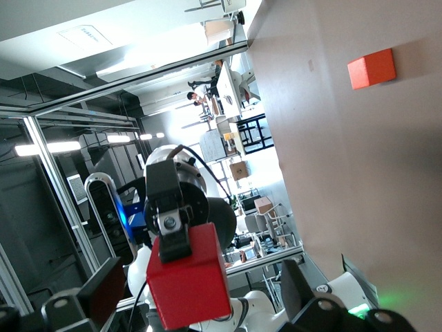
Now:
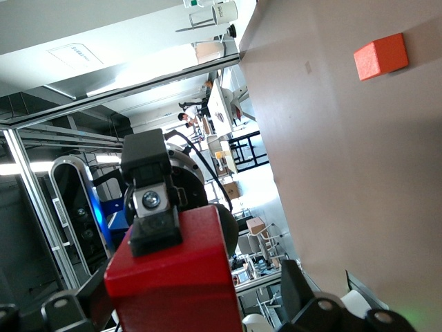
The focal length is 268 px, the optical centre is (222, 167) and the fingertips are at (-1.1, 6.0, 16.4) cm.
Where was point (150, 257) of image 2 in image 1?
[172, 264]
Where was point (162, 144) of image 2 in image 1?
[175, 175]
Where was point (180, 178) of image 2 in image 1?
[187, 191]
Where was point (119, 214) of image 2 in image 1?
[138, 215]
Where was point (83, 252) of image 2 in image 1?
[107, 234]
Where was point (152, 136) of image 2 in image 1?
[167, 168]
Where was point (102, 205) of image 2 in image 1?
[125, 208]
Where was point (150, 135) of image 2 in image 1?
[166, 166]
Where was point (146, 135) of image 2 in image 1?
[163, 167]
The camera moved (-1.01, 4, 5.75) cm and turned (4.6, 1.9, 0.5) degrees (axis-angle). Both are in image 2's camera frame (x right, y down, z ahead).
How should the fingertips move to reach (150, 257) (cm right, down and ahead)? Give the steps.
Same point in image 1: (172, 264)
Lens distortion: small
With the camera's turn undone = (172, 264) rotated by (-4.6, -1.9, -0.5) degrees = (162, 290)
Shift in y = 290 − 257 = 33 px
Pixels from centre = 290 − 167 = 123 px
Depth = (focal length × move down − pixels from centre × move ahead) / shift = (268 × 4 − 123 × 5.75) / 33 = (1072 − 707.25) / 33 = 364.75 / 33 = 11.1 cm
Right of the camera = (x − centre x) × depth / focal length = (150 − 222) × 11.1 / 268 = -3.0 cm
Down from the camera = (y − centre y) × depth / focal length = (257 − 167) × 11.1 / 268 = 3.7 cm
From the fingertips = (right, down, depth) − fingertips = (-3.0, 3.7, 11.1) − (-1.1, 6.0, 16.4) = (-1.9, -2.3, -5.3) cm
Between the fingers? no
